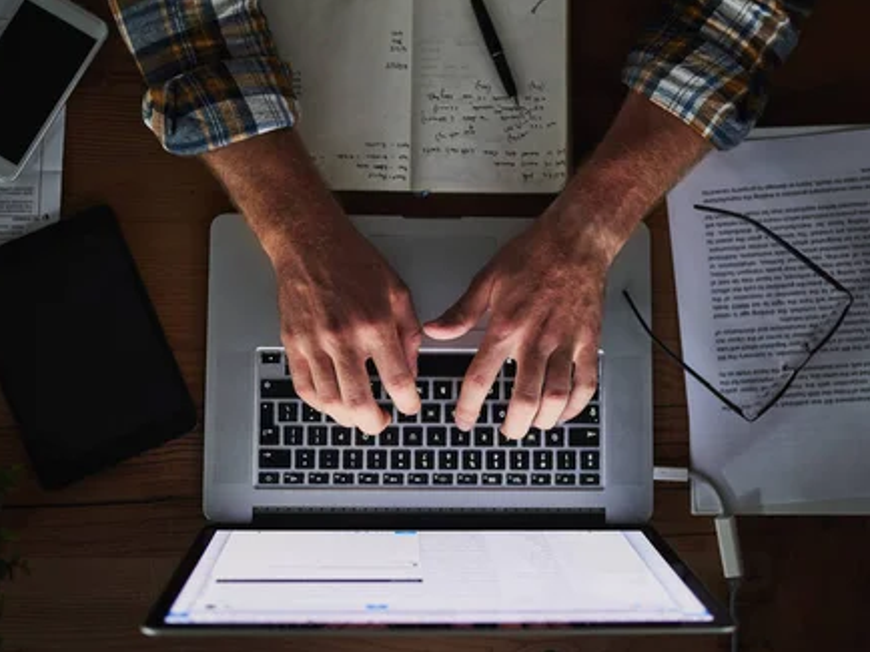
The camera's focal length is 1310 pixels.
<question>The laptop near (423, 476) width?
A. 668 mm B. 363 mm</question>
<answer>B.</answer>
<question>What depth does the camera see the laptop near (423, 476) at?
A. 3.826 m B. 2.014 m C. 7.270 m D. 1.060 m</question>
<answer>D.</answer>
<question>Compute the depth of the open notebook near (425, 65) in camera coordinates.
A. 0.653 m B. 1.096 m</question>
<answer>B.</answer>
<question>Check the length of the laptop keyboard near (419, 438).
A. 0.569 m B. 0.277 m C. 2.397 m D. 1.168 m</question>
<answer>B.</answer>
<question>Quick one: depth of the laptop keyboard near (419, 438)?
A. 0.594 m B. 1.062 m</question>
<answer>B.</answer>
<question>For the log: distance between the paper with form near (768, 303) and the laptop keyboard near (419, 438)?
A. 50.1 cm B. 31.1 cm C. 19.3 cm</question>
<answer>B.</answer>
